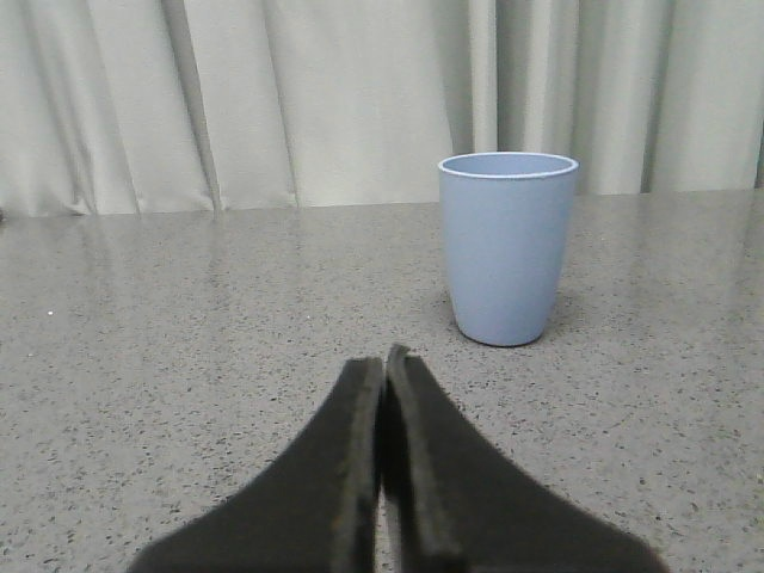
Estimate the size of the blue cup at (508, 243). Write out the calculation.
Actual size ≈ 12.1 cm
Edges: (508, 153), (508, 345)
Apparent size = 345 − 153 = 192 px
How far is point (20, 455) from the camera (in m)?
0.267
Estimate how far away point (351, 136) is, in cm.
67.3
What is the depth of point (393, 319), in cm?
39.2
